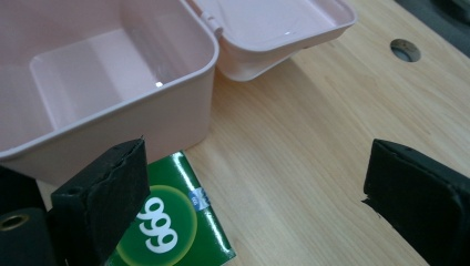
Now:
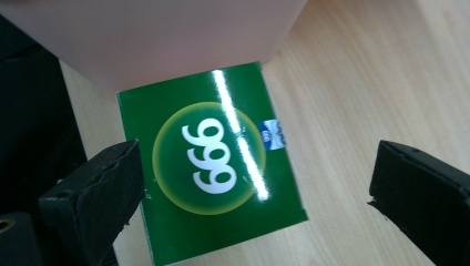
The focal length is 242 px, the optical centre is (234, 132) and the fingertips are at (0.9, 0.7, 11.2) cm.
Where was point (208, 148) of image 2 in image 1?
[154, 220]
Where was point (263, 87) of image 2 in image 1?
[188, 167]
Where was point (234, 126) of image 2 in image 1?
[171, 199]
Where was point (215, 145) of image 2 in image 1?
[159, 216]
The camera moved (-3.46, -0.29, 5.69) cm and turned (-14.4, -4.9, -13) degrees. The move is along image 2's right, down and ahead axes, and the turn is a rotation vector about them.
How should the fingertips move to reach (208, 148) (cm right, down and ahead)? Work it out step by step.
Match in image 1: (154, 220)
Lens distortion: small
Corrected for the turn = (154, 220) rotated by (14.4, 4.9, 13) degrees = (170, 139)
Shift in x = 170 − 208 = -38 px
Pixels from centre = 170 − 234 = -64 px
Depth = (focal length × move right − pixels from centre × move ahead) / shift = (242 × (-3.46) − (-64) × 5.69) / (-38) = (-837.32 − (-364.16)) / (-38) = -473.16 / (-38) = 12.5 cm
Right of the camera = (x − centre x) × depth / focal length = (208 − 234) × 12.5 / 242 = -1.3 cm
Down from the camera = (y − centre y) × depth / focal length = (148 − 132) × 12.5 / 242 = 0.8 cm
Offset = (right, down, depth) − fingertips = (-1.3, 0.8, 12.5) − (0.9, 0.7, 11.2) = (-2.2, 0.1, 1.3) cm
Between the fingers? maybe
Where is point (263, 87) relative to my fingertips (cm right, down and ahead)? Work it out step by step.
Match in image 1: (188, 167)
Lens distortion: small
Corrected for the turn = (188, 167) rotated by (14.4, 4.9, 13) degrees = (209, 97)
Shift in x = 209 − 263 = -54 px
Pixels from centre = 209 − 234 = -25 px
Depth = (focal length × move right − pixels from centre × move ahead) / shift = (242 × (-3.46) − (-25) × 5.69) / (-54) = (-837.32 − (-142.25)) / (-54) = -695.07 / (-54) = 12.9 cm
Right of the camera = (x − centre x) × depth / focal length = (263 − 234) × 12.9 / 242 = 1.5 cm
Down from the camera = (y − centre y) × depth / focal length = (87 − 132) × 12.9 / 242 = -2.4 cm
Offset = (right, down, depth) − fingertips = (1.5, -2.4, 12.9) − (0.9, 0.7, 11.2) = (0.6, -3.1, 1.7) cm
Between the fingers? no
